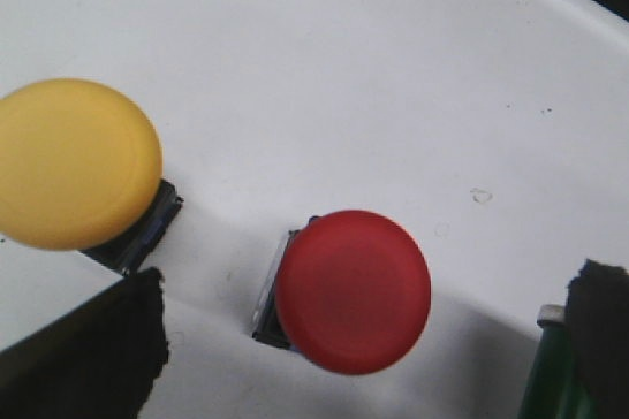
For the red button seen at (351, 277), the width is 3.8 cm.
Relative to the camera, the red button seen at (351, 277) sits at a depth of 13.5 cm.
